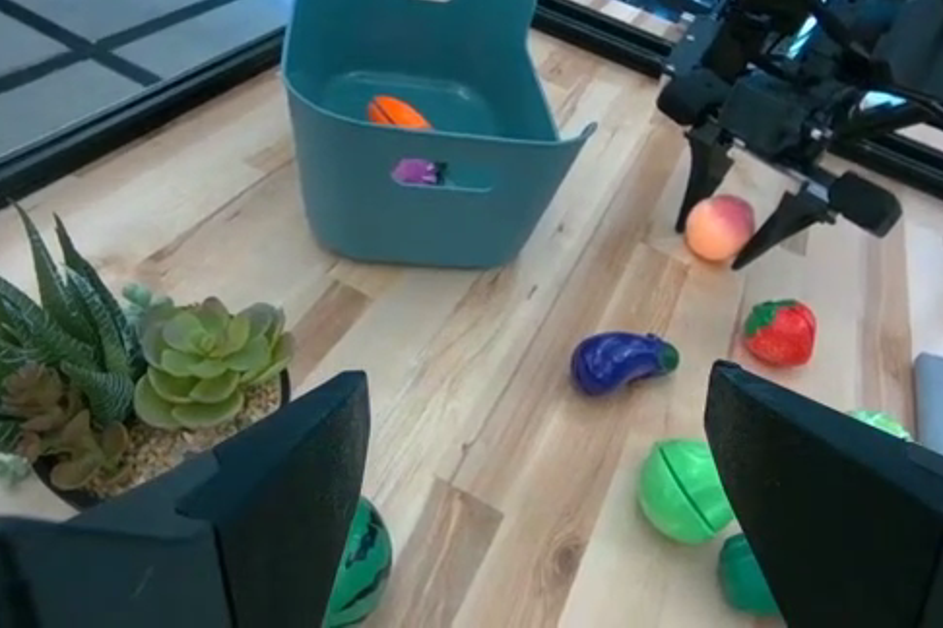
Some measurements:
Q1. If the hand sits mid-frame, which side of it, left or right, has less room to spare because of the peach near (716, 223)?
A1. right

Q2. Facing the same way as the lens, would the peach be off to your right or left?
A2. right

